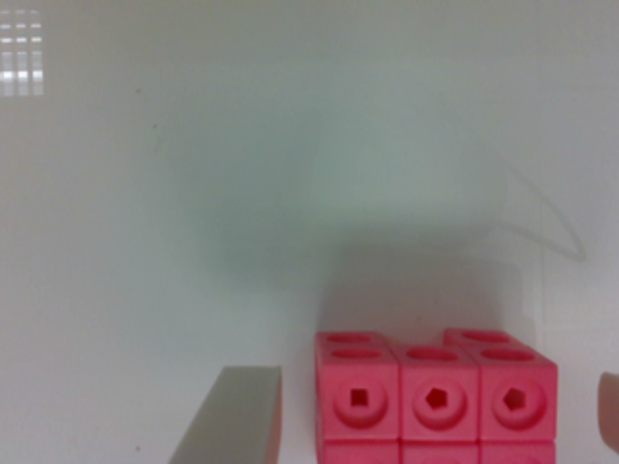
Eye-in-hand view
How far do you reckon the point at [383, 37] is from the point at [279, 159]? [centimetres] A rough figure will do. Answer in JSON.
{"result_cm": 5}
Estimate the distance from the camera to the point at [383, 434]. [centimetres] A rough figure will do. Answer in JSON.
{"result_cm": 15}
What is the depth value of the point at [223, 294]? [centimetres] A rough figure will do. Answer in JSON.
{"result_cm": 18}
